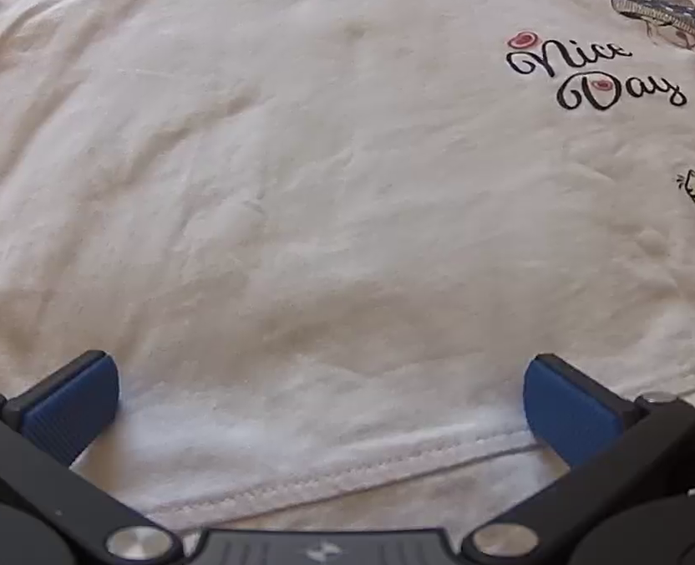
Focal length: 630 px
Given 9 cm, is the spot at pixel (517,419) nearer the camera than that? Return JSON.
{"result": false}
